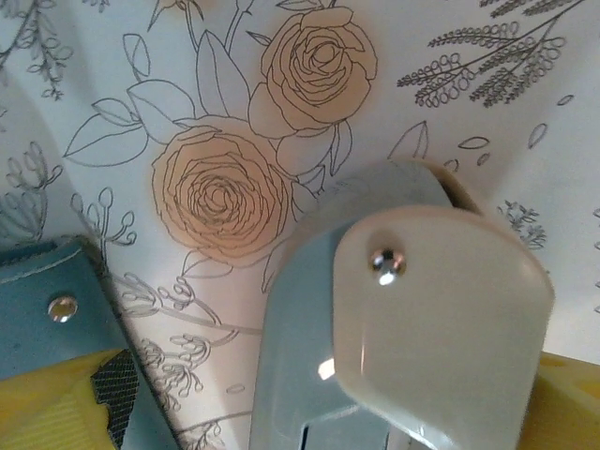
Quick one: depth of the stapler at [412, 309]? Tell me briefly.

Roughly 2.4 inches from the viewpoint.

Quick one: depth of point [583, 157]? Tell me briefly.

Roughly 3.4 inches from the viewpoint.

Quick one: depth of point [31, 398]? Tell me briefly.

Roughly 2.7 inches from the viewpoint.

Quick one: depth of point [116, 178]? Tell me briefly.

Roughly 4.0 inches from the viewpoint.

